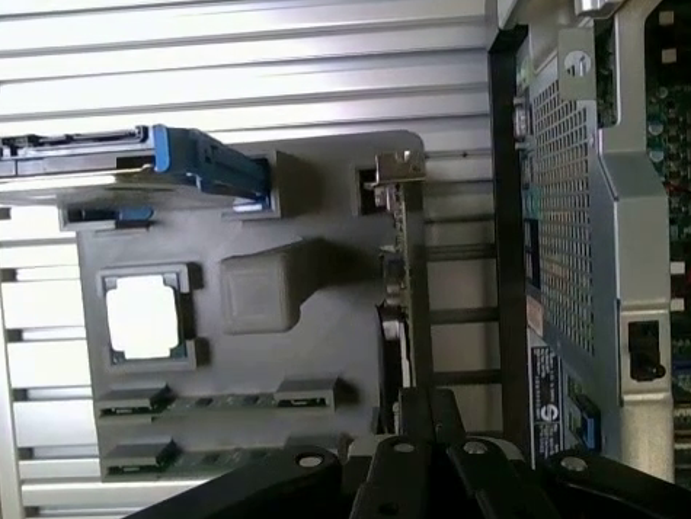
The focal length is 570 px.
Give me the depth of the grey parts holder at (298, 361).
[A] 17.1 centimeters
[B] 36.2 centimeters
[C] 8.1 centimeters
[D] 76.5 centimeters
[B] 36.2 centimeters
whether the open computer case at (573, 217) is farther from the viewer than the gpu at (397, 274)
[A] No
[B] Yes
[A] No
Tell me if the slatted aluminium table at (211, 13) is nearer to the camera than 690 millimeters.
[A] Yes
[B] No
[A] Yes
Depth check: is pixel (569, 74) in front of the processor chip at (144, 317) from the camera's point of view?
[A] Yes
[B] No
[A] Yes
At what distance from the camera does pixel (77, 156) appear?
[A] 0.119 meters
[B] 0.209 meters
[B] 0.209 meters
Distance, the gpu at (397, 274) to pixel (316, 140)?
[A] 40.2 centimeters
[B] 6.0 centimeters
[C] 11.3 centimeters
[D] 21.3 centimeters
[C] 11.3 centimeters
